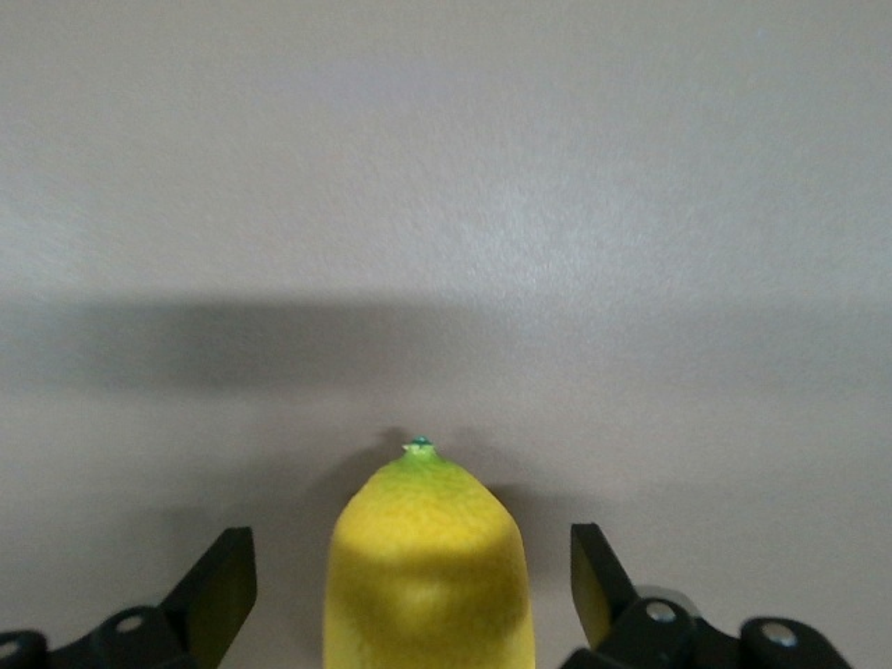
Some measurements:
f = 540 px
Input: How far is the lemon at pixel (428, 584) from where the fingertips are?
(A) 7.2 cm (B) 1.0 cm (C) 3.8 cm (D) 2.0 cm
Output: (C)
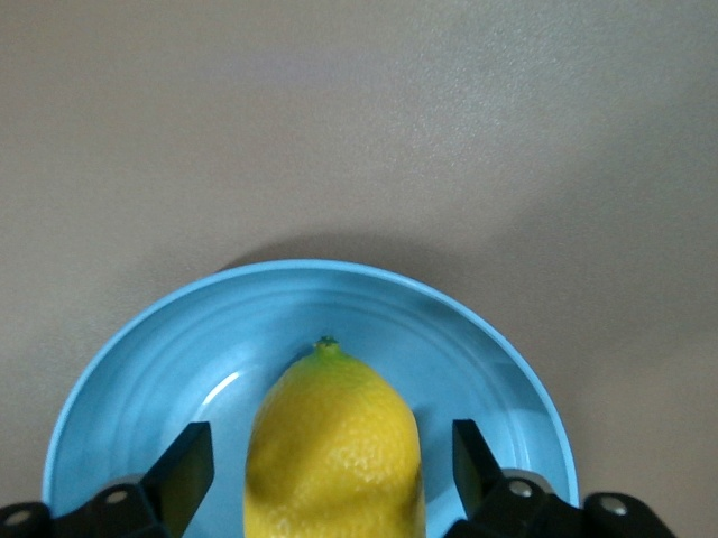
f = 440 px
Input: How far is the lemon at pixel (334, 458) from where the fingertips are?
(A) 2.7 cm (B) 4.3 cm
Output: (B)
